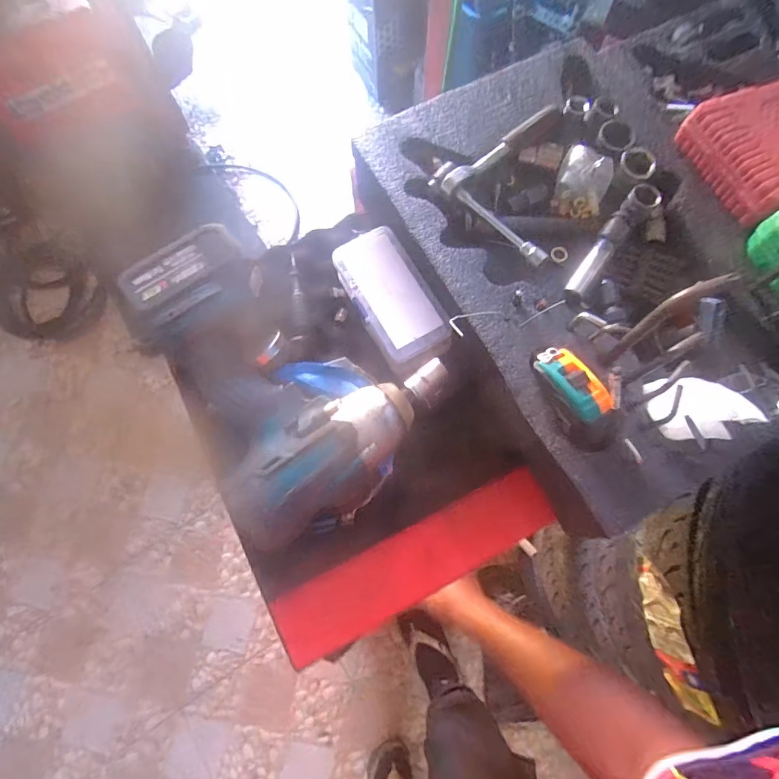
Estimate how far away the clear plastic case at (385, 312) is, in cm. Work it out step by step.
Opposite edges: (355, 238), (429, 359)
Actual span parallel to the image plane ≈ 13.9 cm
Apparent span = √((429 - 355)² + (359 - 238)²) = 142 px
Focal length ≈ 450 px
Depth = focal length · actual span / apparent span = 450 · 13.9 / 142 = 44.0 cm
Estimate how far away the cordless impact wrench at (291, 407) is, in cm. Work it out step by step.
Opposite edges: (207, 223), (351, 518)
Actual span parallel to the image plane ≈ 29.2 cm
Apparent span = √((351 - 207)² + (518 - 223)²) = 328 px
Depth = focal length · actual span / apparent span = 450 · 29.2 / 328 = 40.1 cm
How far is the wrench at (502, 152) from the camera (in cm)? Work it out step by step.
Opposite edges: (539, 110), (539, 267)
Actual span parallel to the image plane ≈ 14.2 cm
Apparent span = 267 - 110 = 157 px
Depth = focal length · actual span / apparent span = 450 · 14.2 / 157 = 40.7 cm
